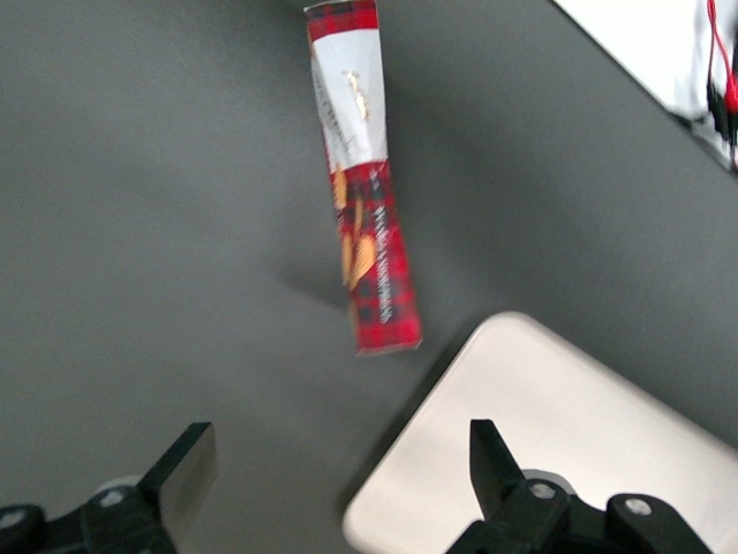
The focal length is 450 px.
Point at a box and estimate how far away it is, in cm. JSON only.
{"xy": [359, 186], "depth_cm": 28.2}
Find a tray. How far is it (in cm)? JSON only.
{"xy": [554, 450], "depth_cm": 42.7}
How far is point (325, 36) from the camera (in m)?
0.264
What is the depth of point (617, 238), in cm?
39.6
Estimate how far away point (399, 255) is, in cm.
28.4
